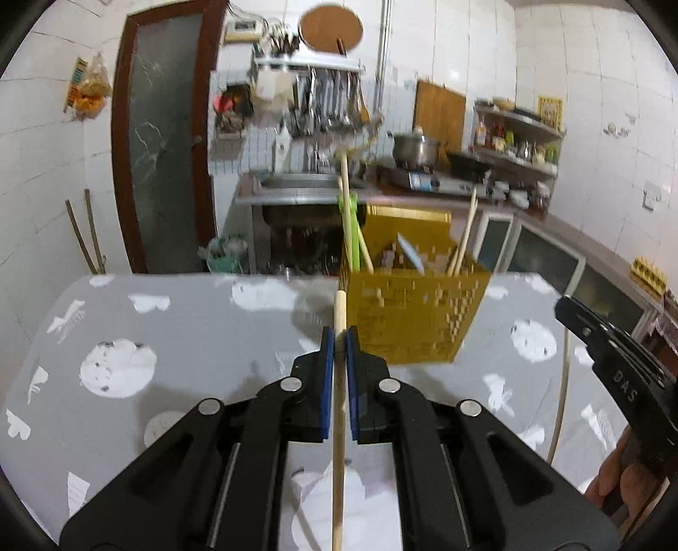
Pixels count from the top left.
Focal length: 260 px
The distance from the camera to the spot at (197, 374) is 9.5 inches.
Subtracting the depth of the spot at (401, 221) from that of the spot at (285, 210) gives 28.4 inches.
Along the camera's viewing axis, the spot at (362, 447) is 7.8 inches out.
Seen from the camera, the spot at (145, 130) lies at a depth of 39.3 inches.
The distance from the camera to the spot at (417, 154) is 45.5 inches.
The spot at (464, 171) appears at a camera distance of 51.6 inches.
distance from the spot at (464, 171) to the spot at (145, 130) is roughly 72.2 inches
